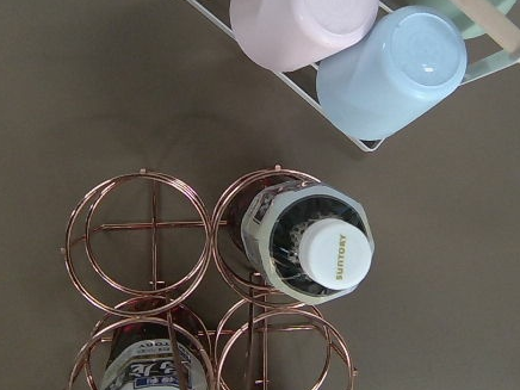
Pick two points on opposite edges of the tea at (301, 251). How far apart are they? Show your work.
Real size ≈ 6.0 cm
Opposite edges: (281, 291), (333, 189)
Apparent size = √((333 - 281)² + (291 - 189)²) = 114 px
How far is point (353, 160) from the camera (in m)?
0.475
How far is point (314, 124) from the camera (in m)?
0.472
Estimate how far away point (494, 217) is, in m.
0.489
